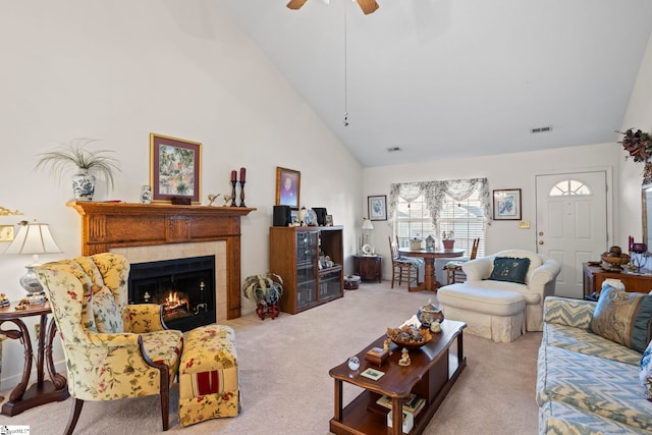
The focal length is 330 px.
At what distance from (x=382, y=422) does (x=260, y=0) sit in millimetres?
4469

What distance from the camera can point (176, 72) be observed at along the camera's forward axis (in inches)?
147

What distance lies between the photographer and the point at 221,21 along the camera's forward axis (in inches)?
164

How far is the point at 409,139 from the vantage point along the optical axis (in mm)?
5875

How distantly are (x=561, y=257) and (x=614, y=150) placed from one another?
1.80 metres

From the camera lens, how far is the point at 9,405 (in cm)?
223

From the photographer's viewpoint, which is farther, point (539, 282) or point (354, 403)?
point (539, 282)

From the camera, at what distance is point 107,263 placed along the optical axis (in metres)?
2.47

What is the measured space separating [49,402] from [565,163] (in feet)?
22.8

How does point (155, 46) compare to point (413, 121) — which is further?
point (413, 121)

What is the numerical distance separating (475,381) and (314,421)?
4.51 feet

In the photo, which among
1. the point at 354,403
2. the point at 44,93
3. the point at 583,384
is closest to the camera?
the point at 583,384

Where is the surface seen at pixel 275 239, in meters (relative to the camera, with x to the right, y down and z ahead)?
(-0.73, 0.33, 4.79)

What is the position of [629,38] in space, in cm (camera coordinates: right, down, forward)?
(316, -187, 343)

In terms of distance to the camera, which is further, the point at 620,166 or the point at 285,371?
the point at 620,166

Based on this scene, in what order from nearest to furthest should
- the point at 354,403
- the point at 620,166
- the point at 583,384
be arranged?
1. the point at 583,384
2. the point at 354,403
3. the point at 620,166

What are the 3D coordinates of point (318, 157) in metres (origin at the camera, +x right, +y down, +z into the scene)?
(-0.14, -1.07, 5.86)

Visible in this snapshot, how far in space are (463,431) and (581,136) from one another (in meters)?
4.94

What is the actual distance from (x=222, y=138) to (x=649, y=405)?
4.35m

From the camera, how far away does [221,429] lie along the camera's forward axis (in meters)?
2.08

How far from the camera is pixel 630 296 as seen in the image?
2295 mm

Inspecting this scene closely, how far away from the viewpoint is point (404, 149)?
6.21 meters

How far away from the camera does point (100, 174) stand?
3139mm
